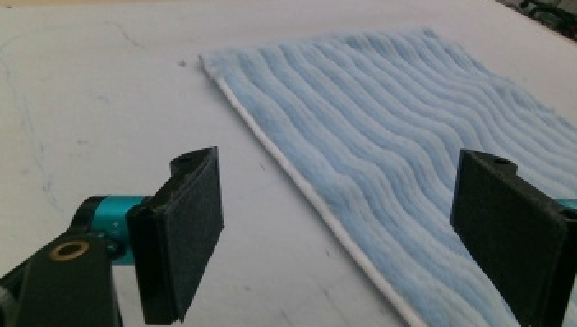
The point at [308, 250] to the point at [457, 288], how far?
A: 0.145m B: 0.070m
B: 0.070m
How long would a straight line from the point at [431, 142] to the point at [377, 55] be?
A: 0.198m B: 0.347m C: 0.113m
C: 0.113m
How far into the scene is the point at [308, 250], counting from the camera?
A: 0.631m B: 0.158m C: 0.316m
B: 0.158m
